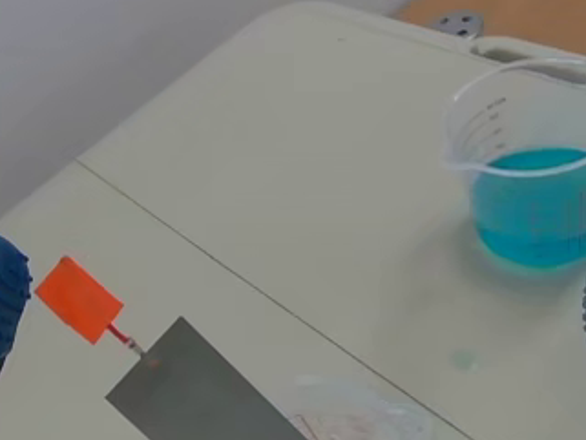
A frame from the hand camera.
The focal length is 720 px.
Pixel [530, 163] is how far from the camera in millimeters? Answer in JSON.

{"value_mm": 441}

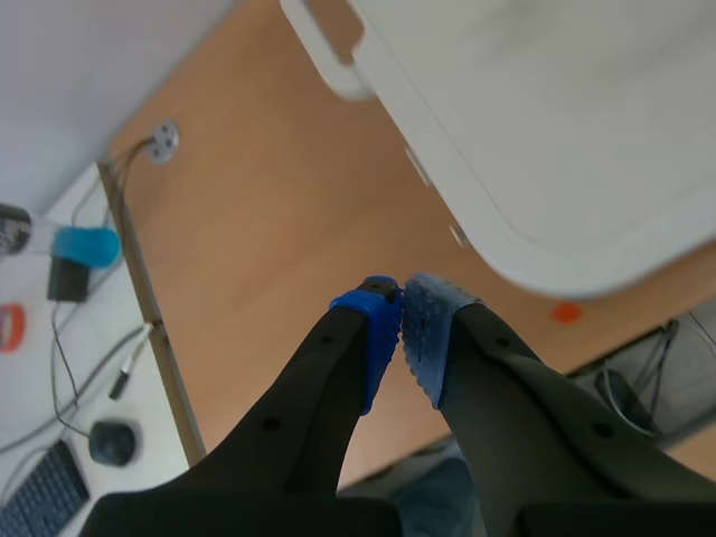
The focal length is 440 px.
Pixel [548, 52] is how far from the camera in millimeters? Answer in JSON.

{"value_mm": 235}

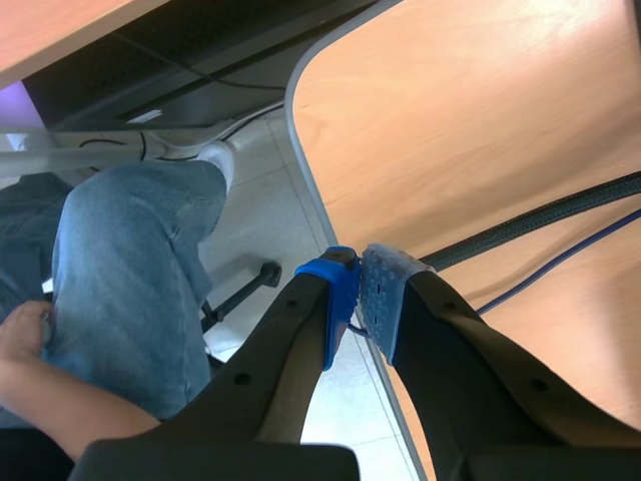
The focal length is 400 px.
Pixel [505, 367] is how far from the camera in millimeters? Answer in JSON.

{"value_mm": 67}

